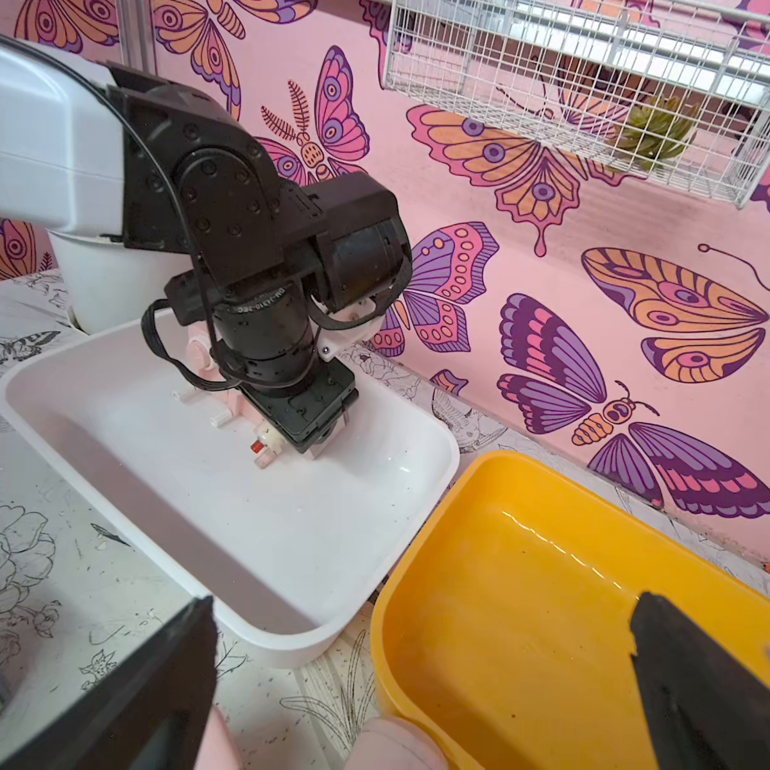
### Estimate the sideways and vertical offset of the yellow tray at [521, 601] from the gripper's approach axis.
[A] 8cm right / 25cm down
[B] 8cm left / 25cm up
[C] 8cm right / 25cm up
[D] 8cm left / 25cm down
A

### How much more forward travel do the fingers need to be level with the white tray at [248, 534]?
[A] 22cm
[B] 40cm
A

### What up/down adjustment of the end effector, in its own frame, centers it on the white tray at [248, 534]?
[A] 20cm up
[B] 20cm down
B

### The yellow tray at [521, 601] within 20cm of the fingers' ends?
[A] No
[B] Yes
A

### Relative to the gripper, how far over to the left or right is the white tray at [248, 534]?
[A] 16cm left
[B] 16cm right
A

